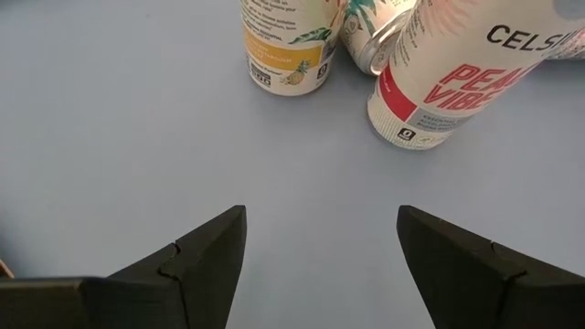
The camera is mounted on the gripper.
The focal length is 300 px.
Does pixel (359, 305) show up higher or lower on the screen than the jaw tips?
Pixel (359, 305) is lower in the shot.
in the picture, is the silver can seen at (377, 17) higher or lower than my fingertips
In the picture, the silver can seen at (377, 17) appears higher than the fingertips.
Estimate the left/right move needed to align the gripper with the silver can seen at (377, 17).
Lining my fingers up with the silver can seen at (377, 17) takes a sideways move of 3.6 cm right.
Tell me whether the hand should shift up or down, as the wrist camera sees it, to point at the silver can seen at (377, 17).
Pointing the TCP at the silver can seen at (377, 17) means moving it in the image up.
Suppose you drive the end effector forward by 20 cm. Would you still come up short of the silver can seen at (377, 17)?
no
